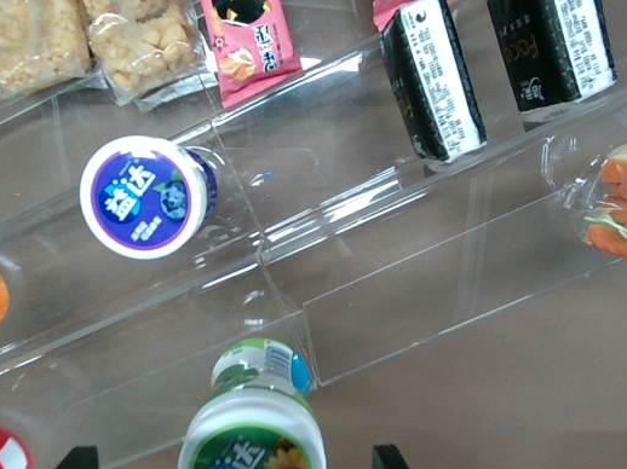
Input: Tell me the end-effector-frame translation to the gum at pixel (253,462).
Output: right: 4mm; down: 10mm; forward: 12mm
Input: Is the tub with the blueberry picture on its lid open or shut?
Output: Shut
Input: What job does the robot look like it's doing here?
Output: It seems to be picking or placing small packaged snacks on a clear plastic display rack.
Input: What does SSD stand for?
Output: Solid-state drive
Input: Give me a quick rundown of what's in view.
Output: A clear plastic tiered rack holds small packaged goods, including a white tub with a purple blueberry label, a pink packet, two dark packs with barcodes and some clear-wrapped crumbly snacks. A white container with a green label is near the bottom, and part of a clear wrapper with something orange inside shows at the right edge. The surface behind the rack is plain and brownish grey.
